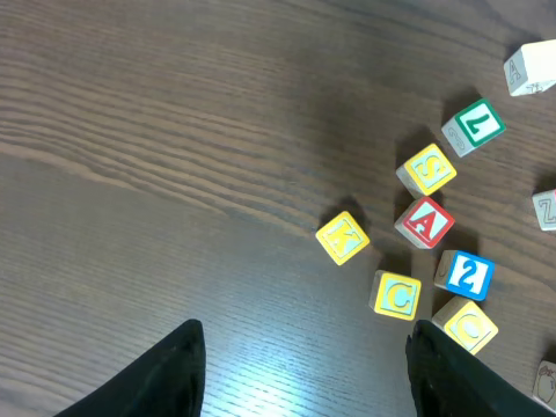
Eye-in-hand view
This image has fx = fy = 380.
(1) In pixel coordinates where y counts downward from the top row, which of the block at (535,68) or the yellow cube at (460,319) has the larger y value?
Solution: the yellow cube
(2) If I rotate the picture 270 degrees clockwise, is the gripper above or below the block at (535,68)?
Solution: below
